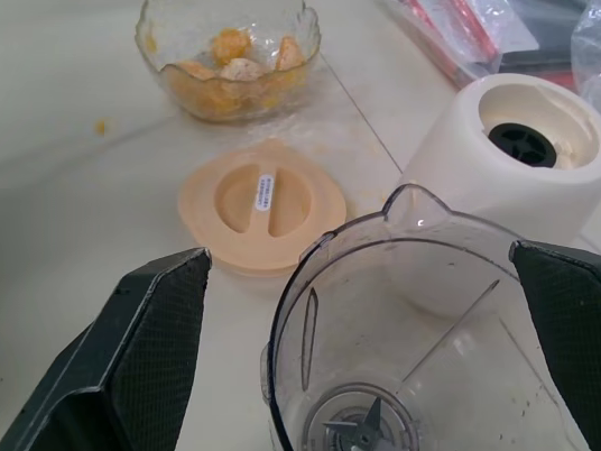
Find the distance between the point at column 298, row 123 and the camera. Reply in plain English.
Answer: The camera sees the point at column 298, row 123 at a depth of 0.425 m.
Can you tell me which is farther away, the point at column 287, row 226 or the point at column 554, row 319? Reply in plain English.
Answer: Looking at the point at column 287, row 226 and the point at column 554, row 319, the one further back is the point at column 287, row 226.
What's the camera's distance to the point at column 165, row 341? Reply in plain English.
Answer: The point at column 165, row 341 appears at a camera distance of 0.073 m.
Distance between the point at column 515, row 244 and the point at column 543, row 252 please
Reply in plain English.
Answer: Taking depth into account, the point at column 515, row 244 and the point at column 543, row 252 are 0.014 m apart.
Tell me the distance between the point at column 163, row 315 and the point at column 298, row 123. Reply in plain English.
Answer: The distance of the point at column 163, row 315 from the point at column 298, row 123 is about 0.370 m.
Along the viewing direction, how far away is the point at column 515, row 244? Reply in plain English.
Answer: Relative to the camera, the point at column 515, row 244 sits at a depth of 0.103 m.
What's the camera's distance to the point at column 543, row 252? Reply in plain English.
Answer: Relative to the camera, the point at column 543, row 252 sits at a depth of 0.088 m.
